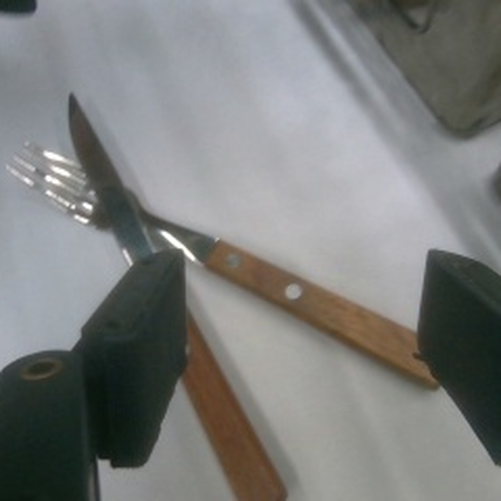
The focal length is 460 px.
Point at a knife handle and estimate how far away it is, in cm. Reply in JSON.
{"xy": [385, 339], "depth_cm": 16.2}
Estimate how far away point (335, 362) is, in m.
0.172
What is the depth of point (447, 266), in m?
0.091
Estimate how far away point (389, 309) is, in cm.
17.7
